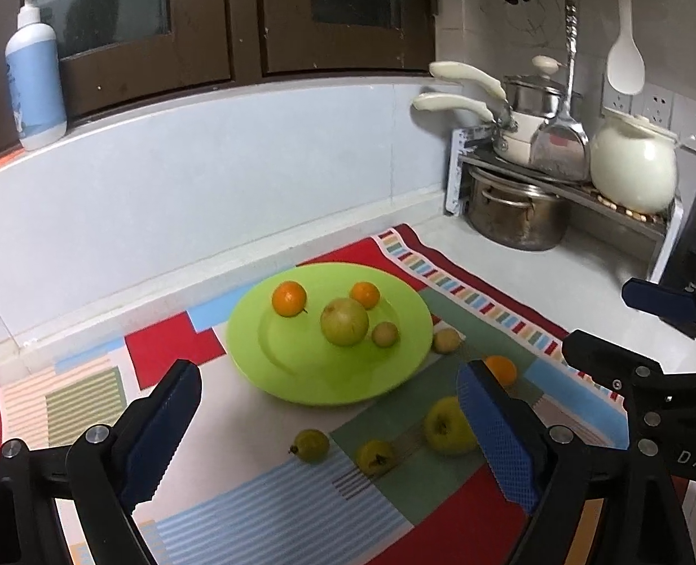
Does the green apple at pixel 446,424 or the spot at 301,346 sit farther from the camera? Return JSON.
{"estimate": "spot at 301,346"}

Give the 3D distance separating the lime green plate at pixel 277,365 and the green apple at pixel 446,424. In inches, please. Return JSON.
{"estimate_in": 6.8}

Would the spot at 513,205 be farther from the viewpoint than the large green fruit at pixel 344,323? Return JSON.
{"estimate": true}

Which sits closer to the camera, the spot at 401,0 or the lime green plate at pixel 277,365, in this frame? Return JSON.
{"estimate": "lime green plate at pixel 277,365"}

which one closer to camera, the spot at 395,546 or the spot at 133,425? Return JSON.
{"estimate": "spot at 133,425"}

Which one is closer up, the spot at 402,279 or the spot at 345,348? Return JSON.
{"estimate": "spot at 345,348"}

